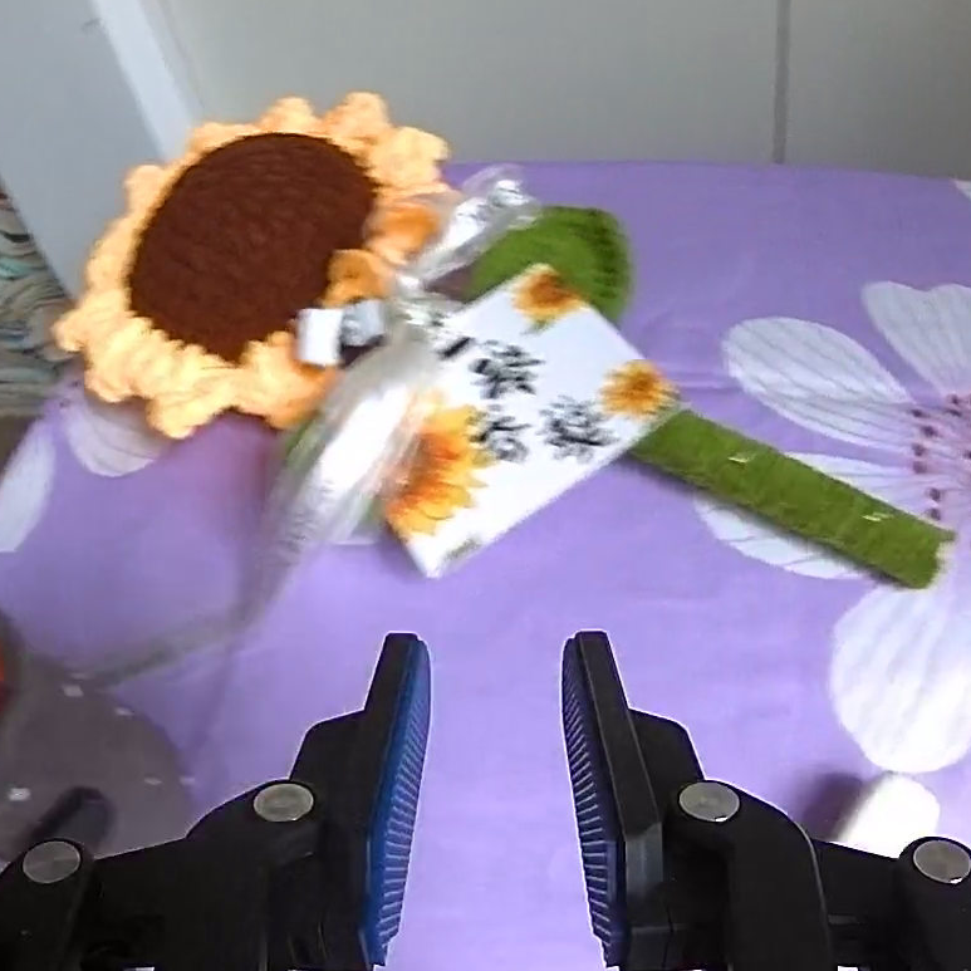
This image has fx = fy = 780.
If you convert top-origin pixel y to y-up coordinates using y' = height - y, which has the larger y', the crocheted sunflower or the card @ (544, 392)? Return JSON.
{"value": "the crocheted sunflower"}
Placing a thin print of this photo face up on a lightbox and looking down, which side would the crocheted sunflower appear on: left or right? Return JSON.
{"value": "left"}
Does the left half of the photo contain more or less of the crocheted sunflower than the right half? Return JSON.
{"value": "more"}
